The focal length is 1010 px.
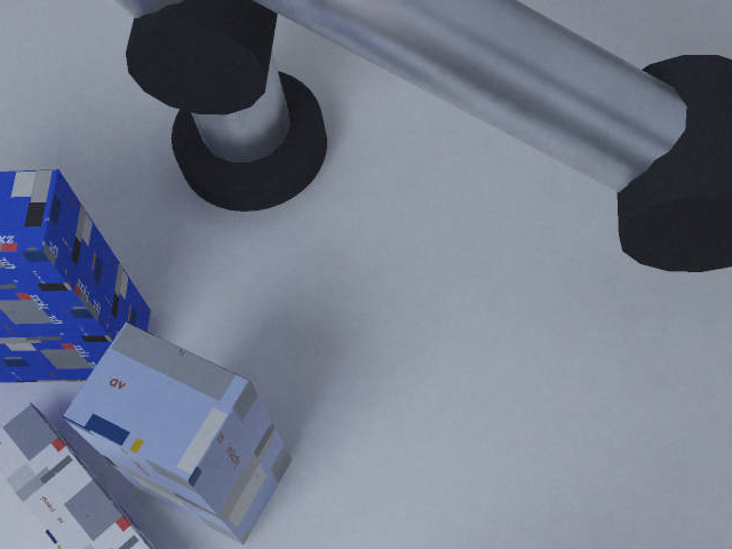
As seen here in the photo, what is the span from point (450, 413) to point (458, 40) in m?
0.277

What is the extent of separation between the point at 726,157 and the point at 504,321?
0.225 m

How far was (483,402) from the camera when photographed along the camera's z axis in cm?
72.3

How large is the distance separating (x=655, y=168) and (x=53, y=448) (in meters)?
0.436

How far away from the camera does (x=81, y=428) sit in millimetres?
585

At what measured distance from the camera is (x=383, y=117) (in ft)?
2.783

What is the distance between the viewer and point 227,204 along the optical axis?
31.77 inches

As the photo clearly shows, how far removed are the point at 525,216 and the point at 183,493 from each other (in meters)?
0.344

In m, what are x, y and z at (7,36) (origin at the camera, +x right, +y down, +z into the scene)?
(-0.326, -0.217, 0.931)

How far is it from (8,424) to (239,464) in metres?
0.190

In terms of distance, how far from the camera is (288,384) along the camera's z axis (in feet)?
2.441

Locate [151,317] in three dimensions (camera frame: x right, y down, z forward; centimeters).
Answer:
(-16.4, 3.3, 78.1)

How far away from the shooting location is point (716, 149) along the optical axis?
58.3 centimetres

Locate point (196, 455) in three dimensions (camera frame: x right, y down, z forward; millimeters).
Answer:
(-94, 101, 565)

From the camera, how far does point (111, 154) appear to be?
85.7 centimetres

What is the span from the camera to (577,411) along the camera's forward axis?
2.340 feet

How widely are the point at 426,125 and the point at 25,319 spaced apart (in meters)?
0.357

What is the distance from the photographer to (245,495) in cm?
65.4
